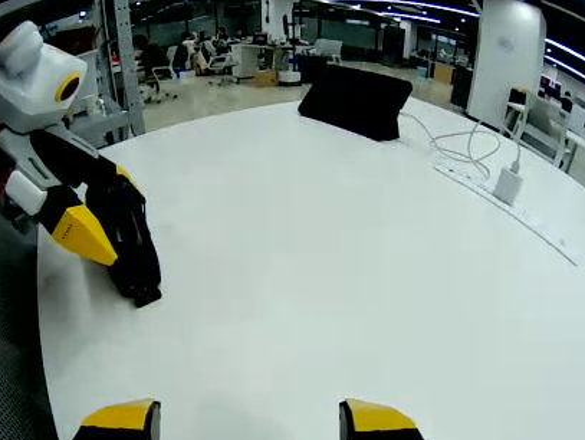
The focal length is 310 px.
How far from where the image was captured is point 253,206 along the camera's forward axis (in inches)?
13.78

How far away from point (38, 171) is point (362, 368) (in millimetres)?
268

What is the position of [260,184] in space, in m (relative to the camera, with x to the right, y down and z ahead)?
(-0.040, -0.046, 0.394)

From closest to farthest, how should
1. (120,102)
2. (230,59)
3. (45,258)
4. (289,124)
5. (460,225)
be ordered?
(45,258)
(460,225)
(289,124)
(120,102)
(230,59)

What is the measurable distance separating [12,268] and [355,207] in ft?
1.288

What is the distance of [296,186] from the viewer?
1.295ft

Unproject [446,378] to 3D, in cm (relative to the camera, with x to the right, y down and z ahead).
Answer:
(12.1, 11.1, 18.5)

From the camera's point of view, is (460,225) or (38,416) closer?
(38,416)

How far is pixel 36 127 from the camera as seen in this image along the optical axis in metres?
0.167

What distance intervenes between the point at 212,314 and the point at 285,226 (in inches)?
5.14

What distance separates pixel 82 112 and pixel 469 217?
1306 millimetres

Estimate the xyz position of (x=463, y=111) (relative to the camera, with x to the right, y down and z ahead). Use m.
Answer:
(3.077, -1.980, 4.572)

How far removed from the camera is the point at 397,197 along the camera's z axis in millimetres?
392

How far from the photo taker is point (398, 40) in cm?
553.2

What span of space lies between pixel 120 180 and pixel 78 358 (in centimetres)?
15.6

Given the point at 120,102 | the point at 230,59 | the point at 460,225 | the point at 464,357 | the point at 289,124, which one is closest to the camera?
the point at 464,357

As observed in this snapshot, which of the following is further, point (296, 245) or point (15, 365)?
point (296, 245)

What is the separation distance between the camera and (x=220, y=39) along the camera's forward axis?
498.7cm

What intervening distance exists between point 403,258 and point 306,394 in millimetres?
173

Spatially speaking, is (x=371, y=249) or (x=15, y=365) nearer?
(x=15, y=365)

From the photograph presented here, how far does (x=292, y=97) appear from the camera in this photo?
3.970 metres

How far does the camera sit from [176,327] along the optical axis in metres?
0.208

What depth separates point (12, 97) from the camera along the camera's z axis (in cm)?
13.4
